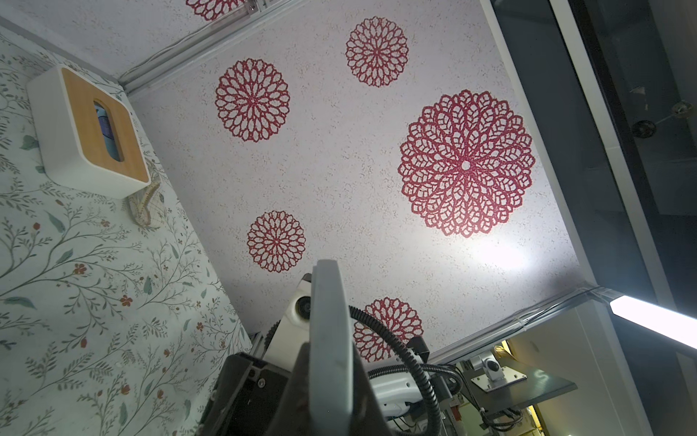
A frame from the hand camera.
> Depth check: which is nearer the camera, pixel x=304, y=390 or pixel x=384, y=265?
pixel x=304, y=390
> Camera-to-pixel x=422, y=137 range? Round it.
~69 cm
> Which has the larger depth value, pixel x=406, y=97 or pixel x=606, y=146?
pixel x=606, y=146
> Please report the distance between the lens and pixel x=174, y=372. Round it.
~41 cm
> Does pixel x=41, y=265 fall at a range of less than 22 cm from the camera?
no
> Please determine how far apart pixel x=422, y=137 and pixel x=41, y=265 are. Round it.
~78 cm
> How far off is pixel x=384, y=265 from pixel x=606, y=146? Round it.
~188 cm
